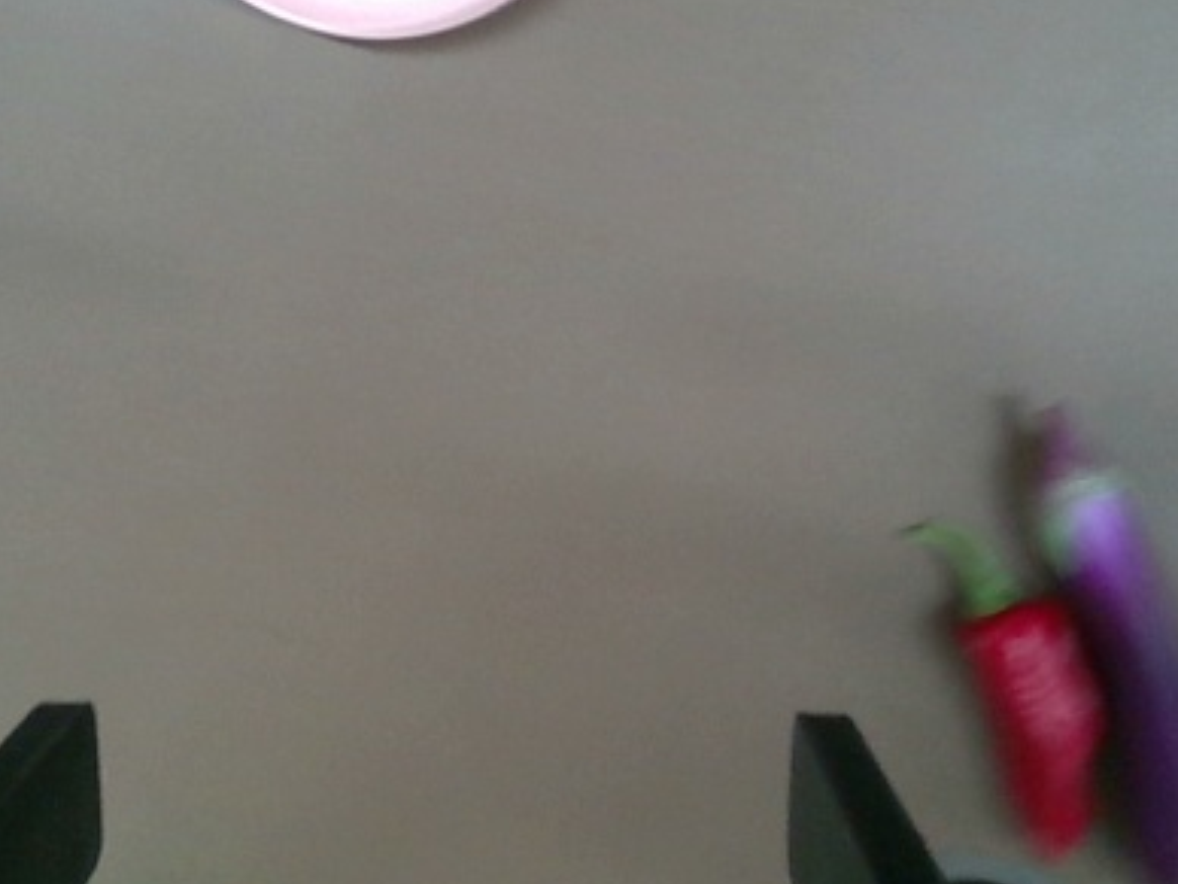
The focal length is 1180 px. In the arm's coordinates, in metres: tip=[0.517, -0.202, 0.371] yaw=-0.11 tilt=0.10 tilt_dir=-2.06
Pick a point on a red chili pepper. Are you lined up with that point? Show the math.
Red chili pepper: at (1018, 639)
Spot straight below the gripper: (526, 327)
Offset right in the image ≈ 0.213 m
Offset up in the image ≈ -0.134 m
Image right, in the arm's axes = (cos(yaw), sin(yaw)) = (cos(-0.11), sin(-0.11)) = (0.994, -0.110)
Image up, in the arm's axes = (-sin(yaw), cos(yaw)) = (0.110, 0.994)
Move = offset right × image right + offset up × image up = 0.213 × (0.994, -0.110) + (-0.134) × (0.110, 0.994) = (0.197, -0.157) m
Target = tip + move = (0.517, -0.202) + (0.197, -0.157) = (0.714, -0.359) m
Distance to move = √(0.197² + (-0.157)²) = 0.252 m
Lined up (within 0.02 m)? 0.252 ≥ 0.02, so no
